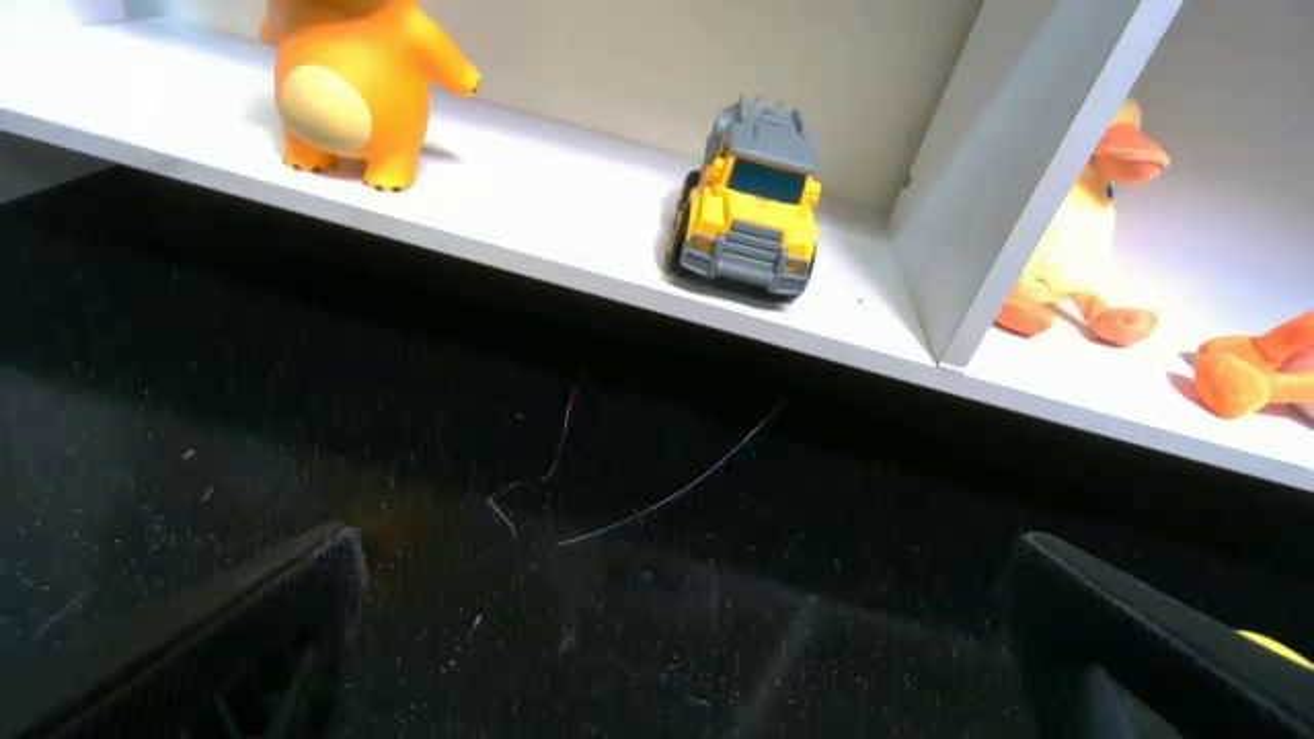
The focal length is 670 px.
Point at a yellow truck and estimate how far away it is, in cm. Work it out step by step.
Pixel: (746, 218)
Opposite edges: (734, 282), (775, 106)
Apparent span = √((775 − 734)² + (282 − 106)²) = 181 px
Physical span ≈ 7.9 cm
Depth = focal length × physical span ÷ apparent span = 670 × 7.9 ÷ 181 = 29.2 cm
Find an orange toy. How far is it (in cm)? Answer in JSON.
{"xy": [366, 50], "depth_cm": 28.6}
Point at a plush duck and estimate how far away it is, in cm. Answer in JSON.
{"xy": [1070, 267], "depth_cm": 33.8}
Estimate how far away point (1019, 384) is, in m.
0.306
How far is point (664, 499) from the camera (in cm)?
32.4
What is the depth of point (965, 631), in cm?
29.7
